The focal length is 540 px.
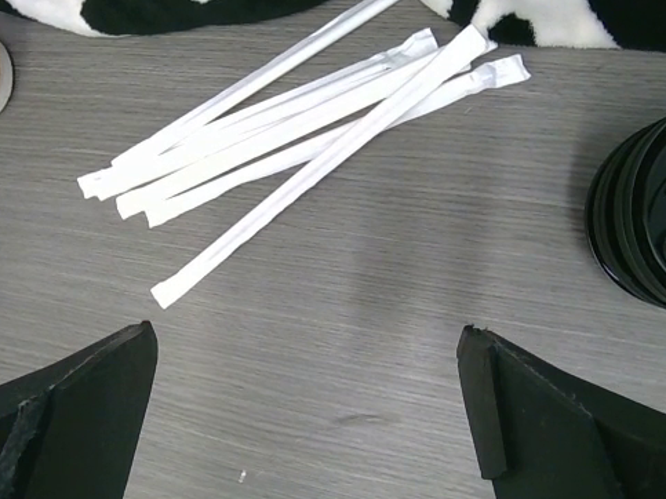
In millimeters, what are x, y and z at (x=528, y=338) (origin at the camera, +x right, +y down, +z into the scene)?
(104, 47, 287)

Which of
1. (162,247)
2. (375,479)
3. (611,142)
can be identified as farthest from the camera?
(162,247)

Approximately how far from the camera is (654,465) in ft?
0.221

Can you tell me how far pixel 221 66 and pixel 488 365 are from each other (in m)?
0.264

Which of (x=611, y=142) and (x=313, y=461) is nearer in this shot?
(x=611, y=142)

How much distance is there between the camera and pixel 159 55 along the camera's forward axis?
1.114 feet

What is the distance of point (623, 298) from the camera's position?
0.906 ft

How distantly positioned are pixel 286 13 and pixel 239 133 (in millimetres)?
72

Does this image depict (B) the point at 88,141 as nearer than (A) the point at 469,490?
No

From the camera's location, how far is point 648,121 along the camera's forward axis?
274mm

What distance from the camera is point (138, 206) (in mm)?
338

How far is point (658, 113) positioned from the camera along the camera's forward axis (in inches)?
10.74

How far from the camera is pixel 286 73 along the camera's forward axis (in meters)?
0.318

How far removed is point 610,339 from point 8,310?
0.381m

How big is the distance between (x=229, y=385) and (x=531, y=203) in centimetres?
20.4

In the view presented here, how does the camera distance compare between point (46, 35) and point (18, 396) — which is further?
point (46, 35)

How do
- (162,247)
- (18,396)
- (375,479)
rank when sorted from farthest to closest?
(162,247) > (375,479) > (18,396)

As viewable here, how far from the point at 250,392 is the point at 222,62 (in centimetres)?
20.1

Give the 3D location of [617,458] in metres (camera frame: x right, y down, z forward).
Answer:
(0.040, 0.030, 0.076)

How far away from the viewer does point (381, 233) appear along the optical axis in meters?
0.306

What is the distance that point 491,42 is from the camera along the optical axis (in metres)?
0.282

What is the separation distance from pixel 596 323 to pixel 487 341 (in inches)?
6.88

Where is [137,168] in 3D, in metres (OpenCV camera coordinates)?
(-0.122, -0.050, 0.336)
